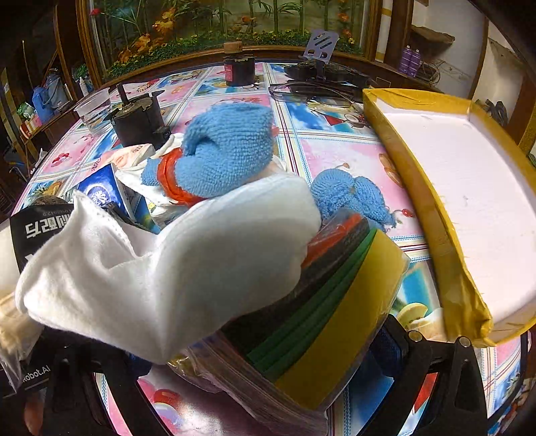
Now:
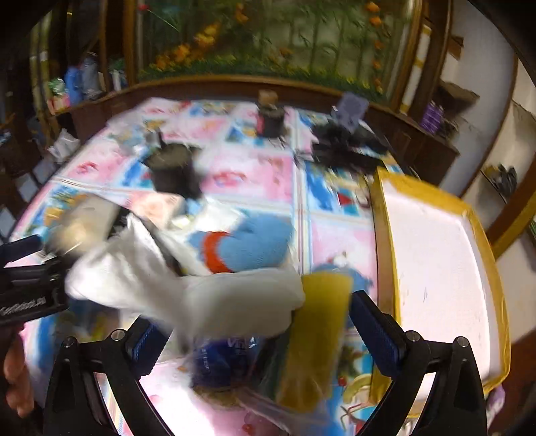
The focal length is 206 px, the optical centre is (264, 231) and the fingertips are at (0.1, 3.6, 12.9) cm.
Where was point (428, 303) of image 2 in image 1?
[471, 207]
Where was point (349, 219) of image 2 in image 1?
[343, 135]
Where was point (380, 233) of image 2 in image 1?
[389, 145]
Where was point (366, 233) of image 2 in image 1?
[367, 146]
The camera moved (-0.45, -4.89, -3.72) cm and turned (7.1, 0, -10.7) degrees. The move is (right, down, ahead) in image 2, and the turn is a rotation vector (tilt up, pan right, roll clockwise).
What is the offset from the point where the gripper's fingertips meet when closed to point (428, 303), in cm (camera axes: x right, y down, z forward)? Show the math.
Match in image 1: (471, 207)
Lens distortion: too large to triangulate
Depth ≈ 17.2 cm
Right of the camera ≈ 19.0 cm
Down from the camera ≈ 8.3 cm
Offset = (right, down, depth) − fingertips = (19.0, 8.3, 17.2) − (0.1, 3.6, 12.9) = (18.9, 4.7, 4.3) cm
Between the fingers? no
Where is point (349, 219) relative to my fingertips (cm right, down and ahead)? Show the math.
Match in image 1: (343, 135)
Lens distortion: too large to triangulate
Depth ≈ 25.1 cm
Right of the camera ≈ 11.0 cm
Down from the camera ≈ -1.6 cm
Offset = (right, down, depth) − fingertips = (11.0, -1.6, 25.1) − (0.1, 3.6, 12.9) = (10.9, -5.2, 12.2) cm
Between the fingers? no
